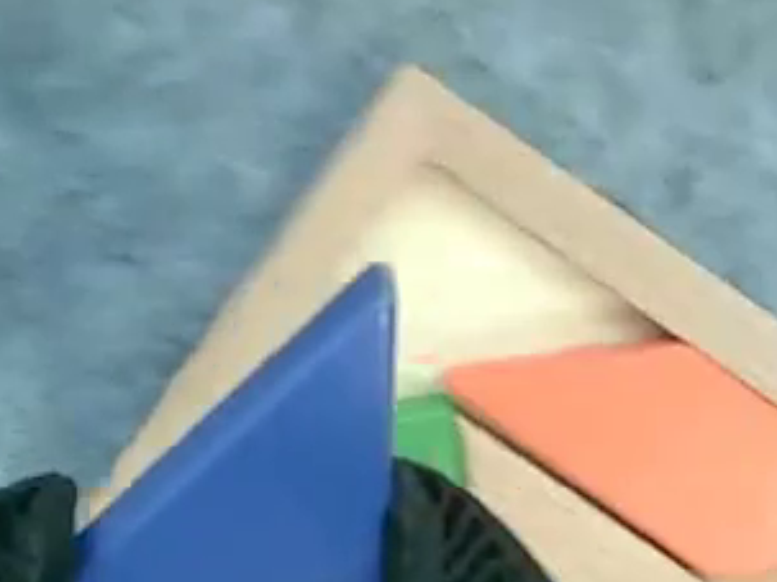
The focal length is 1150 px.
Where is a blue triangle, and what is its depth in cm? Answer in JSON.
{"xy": [229, 575], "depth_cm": 11.8}
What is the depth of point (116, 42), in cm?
17.5
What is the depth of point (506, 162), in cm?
16.4
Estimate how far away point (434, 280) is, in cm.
17.3
